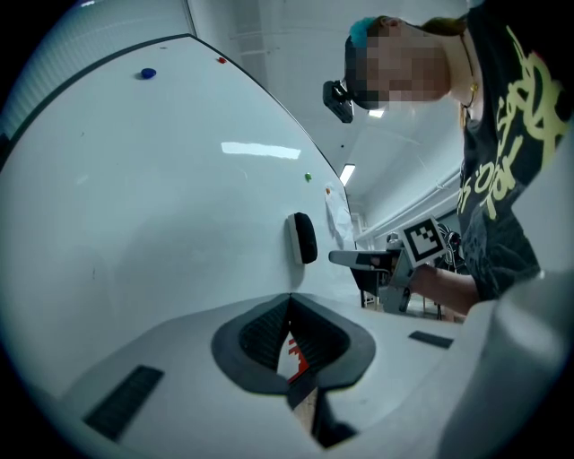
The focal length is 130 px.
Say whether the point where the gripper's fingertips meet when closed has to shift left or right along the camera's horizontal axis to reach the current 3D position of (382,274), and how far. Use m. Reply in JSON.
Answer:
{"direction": "right", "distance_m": 0.152}

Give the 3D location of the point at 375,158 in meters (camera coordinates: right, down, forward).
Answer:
(2.032, -1.664, 2.686)

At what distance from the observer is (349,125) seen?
215.9 centimetres

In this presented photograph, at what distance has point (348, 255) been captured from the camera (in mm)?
216

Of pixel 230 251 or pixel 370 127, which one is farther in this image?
pixel 370 127

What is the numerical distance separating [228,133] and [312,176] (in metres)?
0.356

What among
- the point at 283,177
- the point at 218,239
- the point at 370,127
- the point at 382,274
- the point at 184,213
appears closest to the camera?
the point at 184,213

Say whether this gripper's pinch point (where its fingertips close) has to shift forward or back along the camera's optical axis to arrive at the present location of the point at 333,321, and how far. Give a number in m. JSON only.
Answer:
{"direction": "back", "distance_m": 0.046}

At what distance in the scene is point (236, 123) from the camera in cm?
25.4

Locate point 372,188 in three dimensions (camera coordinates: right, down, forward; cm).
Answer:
(249.3, -119.2, 361.0)

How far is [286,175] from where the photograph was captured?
0.361m

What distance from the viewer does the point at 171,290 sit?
4.56 inches

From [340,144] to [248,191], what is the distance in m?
3.194

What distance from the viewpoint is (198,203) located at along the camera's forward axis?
166mm

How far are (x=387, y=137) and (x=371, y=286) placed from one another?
335.5cm

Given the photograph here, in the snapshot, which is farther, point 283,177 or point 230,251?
point 283,177

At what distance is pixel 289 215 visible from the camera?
1.017 feet

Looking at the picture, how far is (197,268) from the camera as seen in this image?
14.7 centimetres

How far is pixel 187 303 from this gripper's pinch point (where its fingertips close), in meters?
0.132

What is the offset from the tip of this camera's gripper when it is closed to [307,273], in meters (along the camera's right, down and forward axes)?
(0.036, 0.059, 0.213)

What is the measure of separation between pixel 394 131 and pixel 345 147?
1.093 m

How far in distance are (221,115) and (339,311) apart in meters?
0.376

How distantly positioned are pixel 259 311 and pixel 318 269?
0.321 meters

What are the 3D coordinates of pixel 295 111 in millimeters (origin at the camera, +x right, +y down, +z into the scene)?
(115, -2205, 2087)

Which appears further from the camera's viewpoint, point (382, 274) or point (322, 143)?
point (322, 143)

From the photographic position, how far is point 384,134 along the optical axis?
2.113m

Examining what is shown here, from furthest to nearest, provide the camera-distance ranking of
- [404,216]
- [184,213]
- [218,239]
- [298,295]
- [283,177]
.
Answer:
[404,216] → [283,177] → [218,239] → [184,213] → [298,295]
